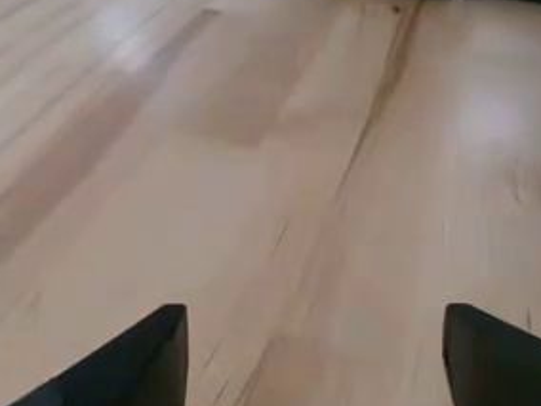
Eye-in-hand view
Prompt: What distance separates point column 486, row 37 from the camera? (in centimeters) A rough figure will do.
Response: 42

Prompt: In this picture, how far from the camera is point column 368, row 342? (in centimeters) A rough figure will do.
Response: 22

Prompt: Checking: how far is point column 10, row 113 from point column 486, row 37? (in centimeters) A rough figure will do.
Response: 30

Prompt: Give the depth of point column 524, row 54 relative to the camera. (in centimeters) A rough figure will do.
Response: 40

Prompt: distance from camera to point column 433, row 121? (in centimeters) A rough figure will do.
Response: 33

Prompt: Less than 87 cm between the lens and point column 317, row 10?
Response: Yes.

